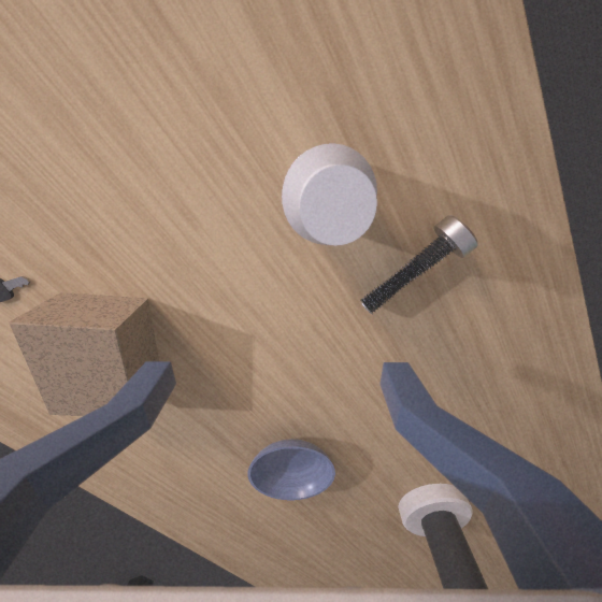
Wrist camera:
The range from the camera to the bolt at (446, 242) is 20 cm.
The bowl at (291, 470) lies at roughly 33 cm from the camera.
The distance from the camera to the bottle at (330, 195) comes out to 11 cm.
